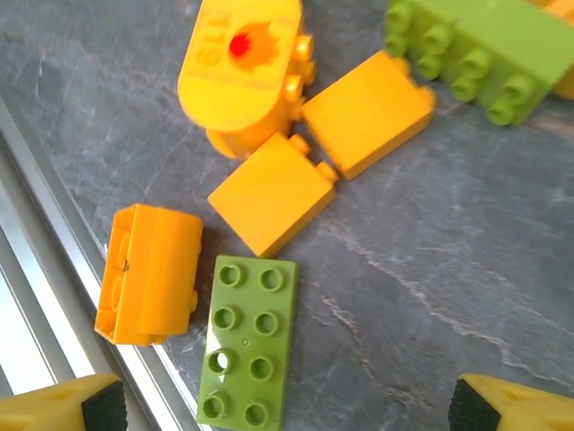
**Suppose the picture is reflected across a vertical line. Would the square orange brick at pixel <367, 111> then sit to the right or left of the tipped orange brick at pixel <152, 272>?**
Left

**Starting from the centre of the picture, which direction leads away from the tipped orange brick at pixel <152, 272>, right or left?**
Right

